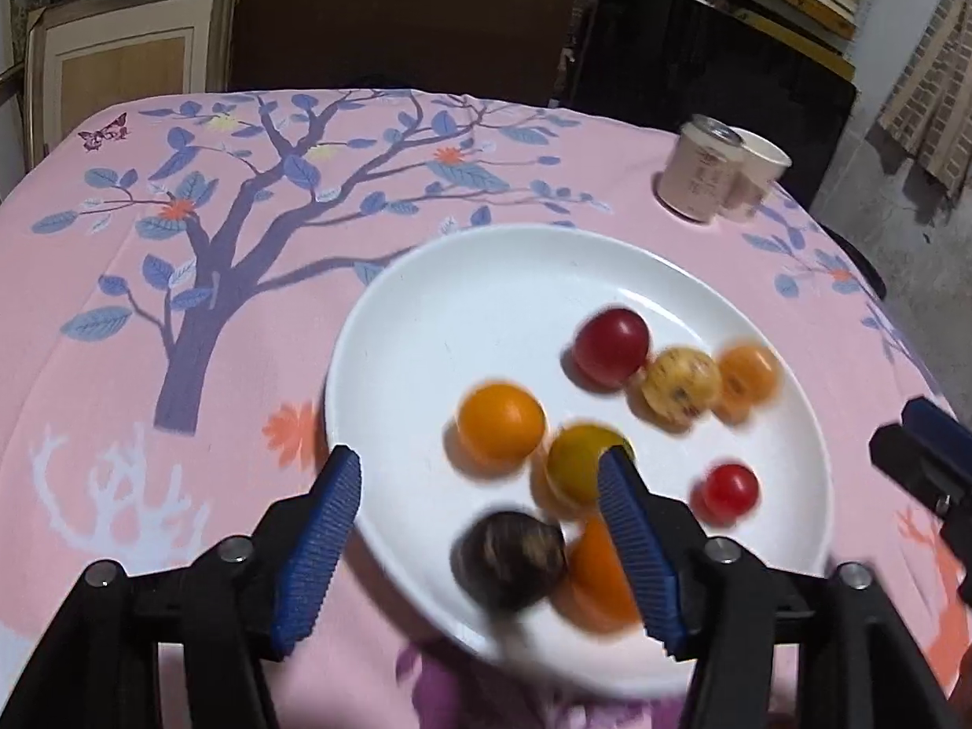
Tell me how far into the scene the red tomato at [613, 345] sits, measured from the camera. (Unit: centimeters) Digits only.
22.9

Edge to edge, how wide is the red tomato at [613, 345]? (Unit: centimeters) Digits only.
4.1

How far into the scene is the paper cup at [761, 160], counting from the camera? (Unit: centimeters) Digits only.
38.3

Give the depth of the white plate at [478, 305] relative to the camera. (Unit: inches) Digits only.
10.3

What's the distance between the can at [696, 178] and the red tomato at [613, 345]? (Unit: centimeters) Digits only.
25.4

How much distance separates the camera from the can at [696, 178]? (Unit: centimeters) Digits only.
38.9

